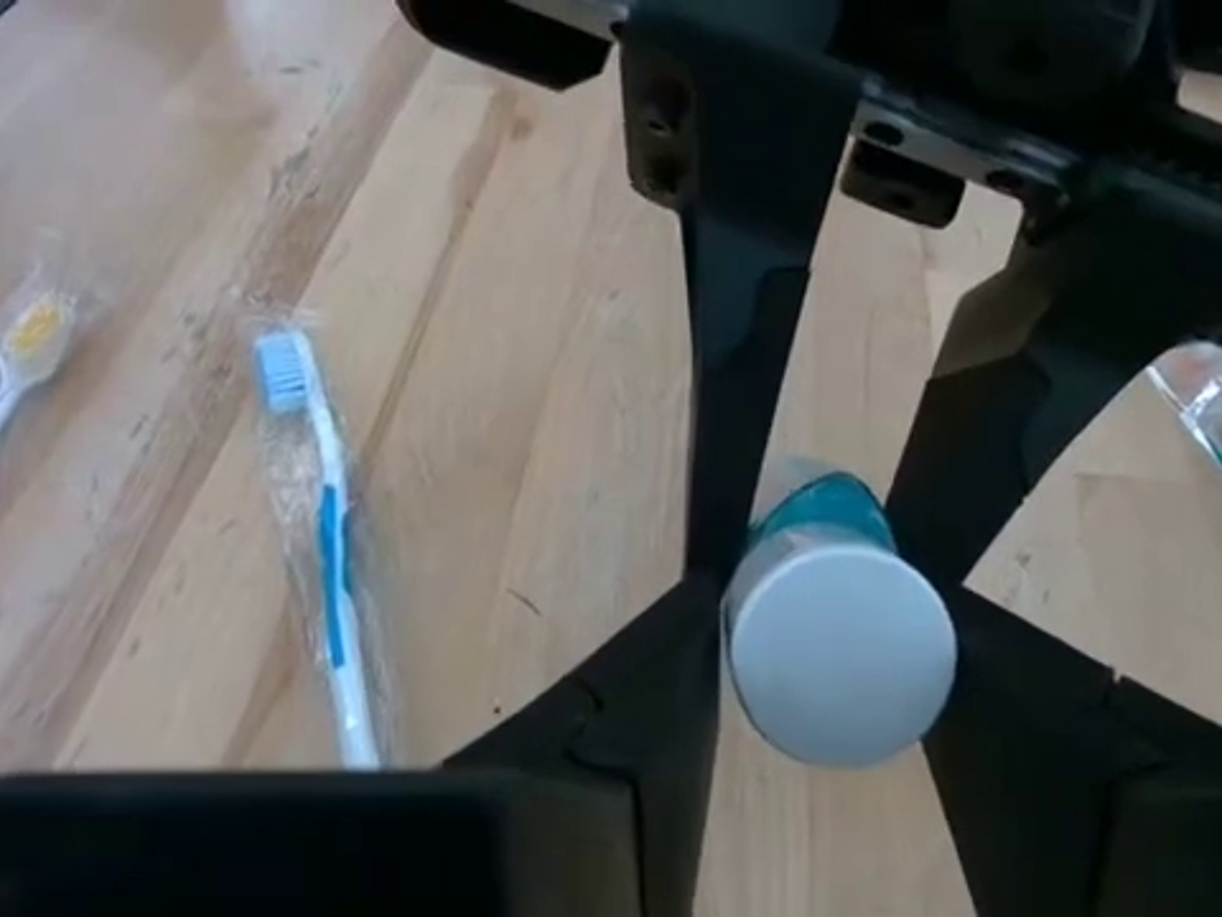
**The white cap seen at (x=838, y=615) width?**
Approx. 24 millimeters

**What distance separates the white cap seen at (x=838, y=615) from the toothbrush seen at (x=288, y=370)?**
Approx. 241 millimeters

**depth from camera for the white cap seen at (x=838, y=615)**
Approx. 85 millimeters

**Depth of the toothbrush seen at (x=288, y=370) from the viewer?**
Approx. 264 millimeters

